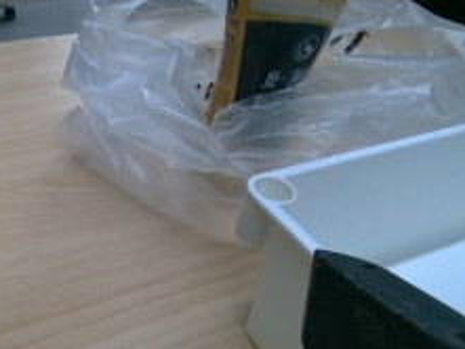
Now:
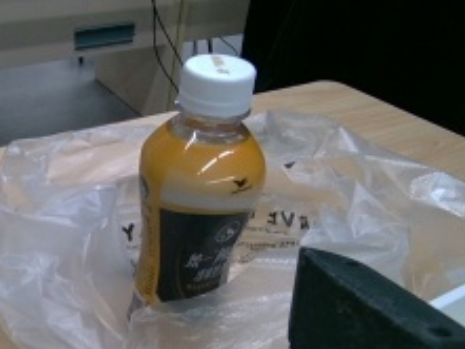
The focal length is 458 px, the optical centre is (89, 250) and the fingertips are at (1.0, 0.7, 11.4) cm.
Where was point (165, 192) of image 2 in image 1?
[254, 1]
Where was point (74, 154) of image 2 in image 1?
[148, 19]
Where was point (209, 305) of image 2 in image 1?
[290, 98]
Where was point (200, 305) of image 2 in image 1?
[281, 99]
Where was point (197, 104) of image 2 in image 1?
out of view
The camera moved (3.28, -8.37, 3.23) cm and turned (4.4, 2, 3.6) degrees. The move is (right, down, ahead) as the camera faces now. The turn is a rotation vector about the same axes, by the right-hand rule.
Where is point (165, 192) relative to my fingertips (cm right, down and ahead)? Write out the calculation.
Match in image 1: (254, 1)
Lens distortion: small
With the camera's turn undone = (254, 1) rotated by (-4.4, -2, -3.6) degrees = (216, 38)
Disparity in y = 38 - 192 = -154 px
Pixels from centre = 38 - 250 = -212 px
Depth = (focal length * move down - pixels from centre * move ahead) / disparity = (458 * (-8.37) - (-212) * 3.23) / (-154) = (-3833.46 - (-684.76)) / (-154) = -3148.7 / (-154) = 20.4 cm
Right of the camera = (x - centre x) * depth / focal length = (165 - 89) * 20.4 / 458 = 3.4 cm
Down from the camera = (y - centre y) * depth / focal length = (192 - 250) * 20.4 / 458 = -2.6 cm
Offset = (right, down, depth) - fingertips = (3.4, -2.6, 20.4) - (1.0, 0.7, 11.4) = (2.4, -3.3, 9.0) cm
Between the fingers? no
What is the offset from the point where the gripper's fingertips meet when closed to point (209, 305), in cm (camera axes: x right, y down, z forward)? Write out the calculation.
Match in image 1: (290, 98)
Lens distortion: small
With the camera's turn undone = (290, 98) rotated by (-4.4, -2, -3.6) degrees = (258, 127)
Disparity in y = 127 - 305 = -178 px
Pixels from centre = 127 - 250 = -123 px
Depth = (focal length * move down - pixels from centre * move ahead) / disparity = (458 * (-8.37) - (-123) * 3.23) / (-178) = (-3833.46 - (-397.29)) / (-178) = -3436.17 / (-178) = 19.3 cm
Right of the camera = (x - centre x) * depth / focal length = (209 - 89) * 19.3 / 458 = 5.1 cm
Down from the camera = (y - centre y) * depth / focal length = (305 - 250) * 19.3 / 458 = 2.3 cm
Offset = (right, down, depth) - fingertips = (5.1, 2.3, 19.3) - (1.0, 0.7, 11.4) = (4.1, 1.6, 7.9) cm
Between the fingers? no
